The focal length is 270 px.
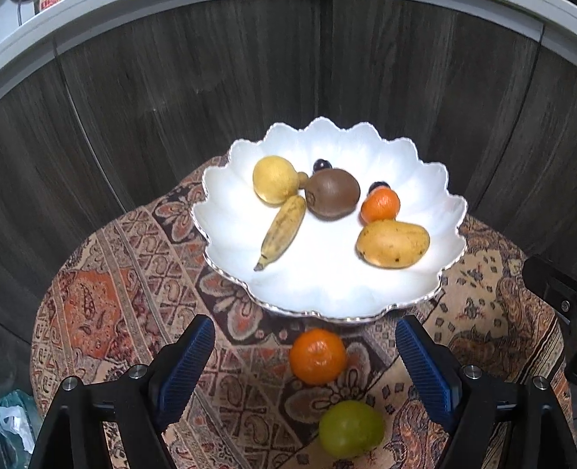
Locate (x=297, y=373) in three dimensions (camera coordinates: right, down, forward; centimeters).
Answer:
(0.6, 10.9, 19.0)

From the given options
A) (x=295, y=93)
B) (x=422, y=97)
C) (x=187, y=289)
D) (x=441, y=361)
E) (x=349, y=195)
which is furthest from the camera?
(x=295, y=93)

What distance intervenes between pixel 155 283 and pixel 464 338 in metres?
0.335

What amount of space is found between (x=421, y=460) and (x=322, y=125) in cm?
40.4

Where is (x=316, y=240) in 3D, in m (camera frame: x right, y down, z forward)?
(0.031, 0.007, 0.295)

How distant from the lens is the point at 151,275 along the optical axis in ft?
0.916

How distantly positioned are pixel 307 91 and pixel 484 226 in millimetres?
424

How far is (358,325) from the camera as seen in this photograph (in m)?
0.233

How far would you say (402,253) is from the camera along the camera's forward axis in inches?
9.42

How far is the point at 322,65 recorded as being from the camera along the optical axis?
45.9 cm

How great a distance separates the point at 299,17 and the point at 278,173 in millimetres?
339

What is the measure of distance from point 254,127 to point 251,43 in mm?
167

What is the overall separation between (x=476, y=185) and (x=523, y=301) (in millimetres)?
194

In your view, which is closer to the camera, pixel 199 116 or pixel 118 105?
pixel 118 105

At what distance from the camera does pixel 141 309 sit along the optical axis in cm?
25.2

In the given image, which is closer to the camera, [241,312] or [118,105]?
[241,312]

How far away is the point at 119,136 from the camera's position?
32.4 centimetres

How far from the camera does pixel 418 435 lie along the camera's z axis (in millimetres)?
156

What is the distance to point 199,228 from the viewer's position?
24.0 cm

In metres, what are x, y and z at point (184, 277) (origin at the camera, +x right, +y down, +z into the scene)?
(-0.116, 0.046, 0.278)

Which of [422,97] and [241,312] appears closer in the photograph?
[241,312]

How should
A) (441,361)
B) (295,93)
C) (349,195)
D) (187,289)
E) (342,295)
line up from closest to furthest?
(441,361), (342,295), (187,289), (349,195), (295,93)

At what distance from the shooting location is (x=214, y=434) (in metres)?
0.171
